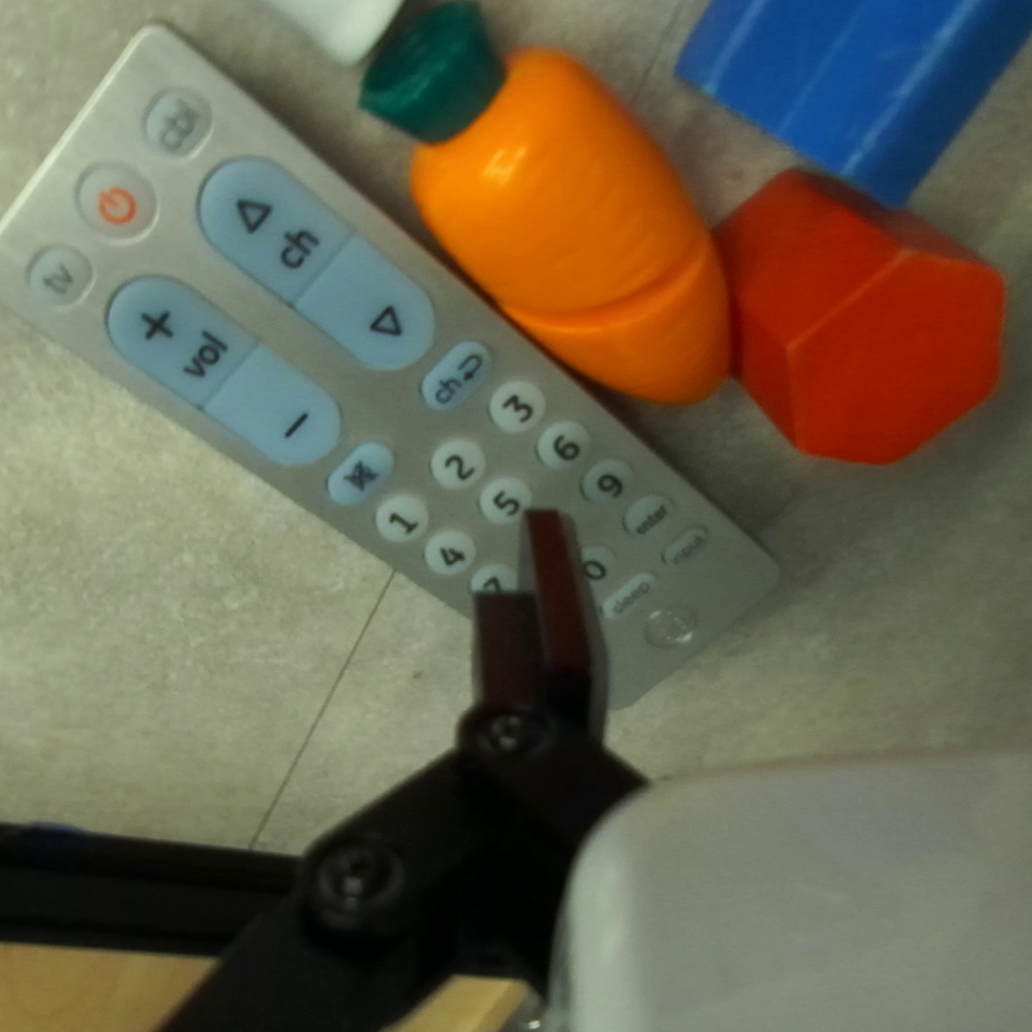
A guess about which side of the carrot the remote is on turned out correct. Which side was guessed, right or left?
left
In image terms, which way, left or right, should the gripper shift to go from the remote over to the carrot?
right
